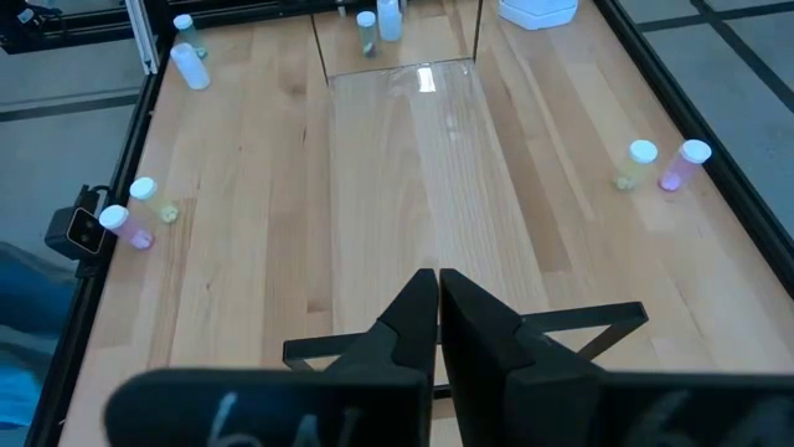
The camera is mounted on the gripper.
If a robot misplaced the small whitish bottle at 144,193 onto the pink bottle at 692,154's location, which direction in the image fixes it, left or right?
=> left
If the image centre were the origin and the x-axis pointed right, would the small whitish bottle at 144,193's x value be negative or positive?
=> negative
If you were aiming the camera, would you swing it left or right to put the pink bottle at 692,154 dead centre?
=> right
